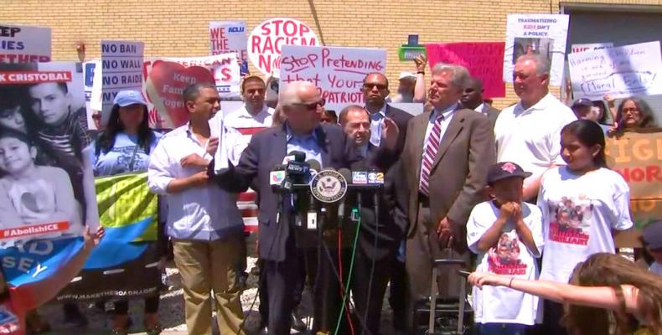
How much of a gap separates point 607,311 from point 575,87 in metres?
4.89

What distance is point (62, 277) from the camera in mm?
3814

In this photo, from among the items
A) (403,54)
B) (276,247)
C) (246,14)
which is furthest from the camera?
(246,14)

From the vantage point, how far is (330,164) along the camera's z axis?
498 centimetres

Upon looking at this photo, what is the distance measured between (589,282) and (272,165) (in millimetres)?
2454

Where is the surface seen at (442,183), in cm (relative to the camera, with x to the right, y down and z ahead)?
(71, 10, 506)

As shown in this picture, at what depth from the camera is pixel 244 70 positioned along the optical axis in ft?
32.3

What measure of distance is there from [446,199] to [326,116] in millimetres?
1741

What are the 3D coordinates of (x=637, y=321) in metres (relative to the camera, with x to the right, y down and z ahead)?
(1.08, 0.54, 2.84)

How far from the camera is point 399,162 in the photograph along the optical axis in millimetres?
5180

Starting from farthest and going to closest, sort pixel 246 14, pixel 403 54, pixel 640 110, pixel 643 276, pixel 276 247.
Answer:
pixel 246 14, pixel 403 54, pixel 640 110, pixel 276 247, pixel 643 276

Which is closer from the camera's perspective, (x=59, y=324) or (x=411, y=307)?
(x=411, y=307)

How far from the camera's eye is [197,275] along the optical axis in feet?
17.6

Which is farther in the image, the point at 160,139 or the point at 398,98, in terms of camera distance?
the point at 398,98

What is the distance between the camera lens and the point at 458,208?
16.1ft

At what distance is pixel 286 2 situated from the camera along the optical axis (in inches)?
612

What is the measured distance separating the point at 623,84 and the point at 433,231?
297cm

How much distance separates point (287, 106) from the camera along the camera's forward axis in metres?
4.86

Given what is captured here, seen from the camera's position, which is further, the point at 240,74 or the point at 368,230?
the point at 240,74

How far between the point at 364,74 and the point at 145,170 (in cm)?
208

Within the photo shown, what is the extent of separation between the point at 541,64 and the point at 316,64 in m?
2.26

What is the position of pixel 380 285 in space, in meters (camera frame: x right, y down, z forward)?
(0.33, 0.80, 5.45)

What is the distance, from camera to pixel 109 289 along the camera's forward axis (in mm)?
6043
